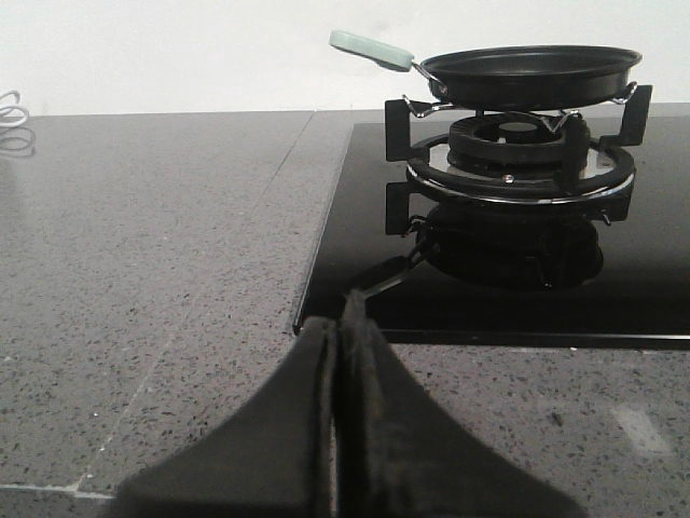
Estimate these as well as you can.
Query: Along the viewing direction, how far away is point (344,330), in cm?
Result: 12.0 centimeters or so.
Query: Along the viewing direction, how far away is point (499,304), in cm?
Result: 26.4 centimeters or so.
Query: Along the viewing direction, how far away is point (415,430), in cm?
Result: 7.3 centimeters or so.
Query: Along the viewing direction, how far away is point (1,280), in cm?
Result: 31.9 centimeters or so.
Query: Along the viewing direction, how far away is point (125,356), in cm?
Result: 24.5 centimeters or so.
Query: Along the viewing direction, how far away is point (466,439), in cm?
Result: 7.2 centimeters or so.
